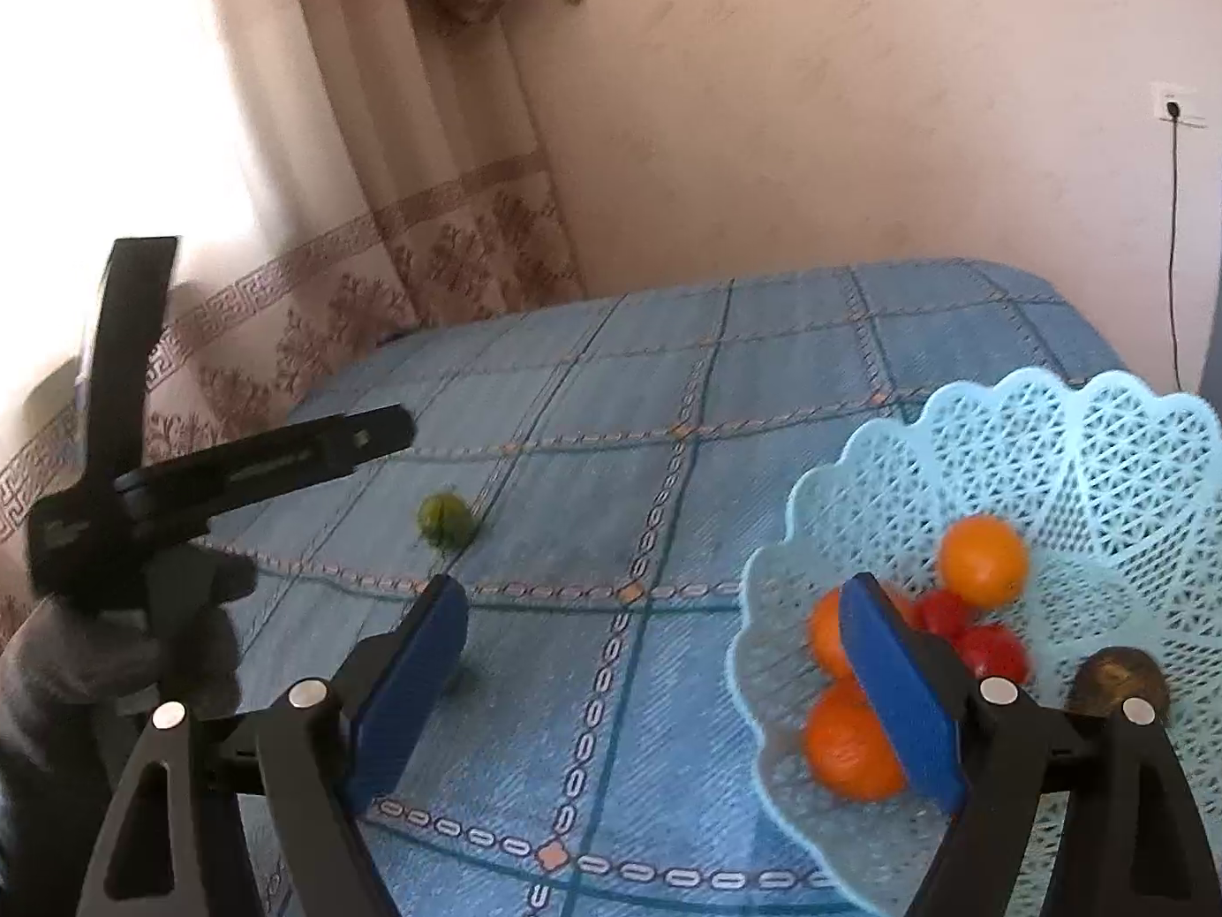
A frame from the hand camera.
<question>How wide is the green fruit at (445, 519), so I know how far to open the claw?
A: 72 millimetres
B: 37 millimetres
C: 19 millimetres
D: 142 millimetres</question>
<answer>B</answer>
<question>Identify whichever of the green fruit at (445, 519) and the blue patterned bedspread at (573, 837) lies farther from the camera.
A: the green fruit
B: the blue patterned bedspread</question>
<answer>A</answer>
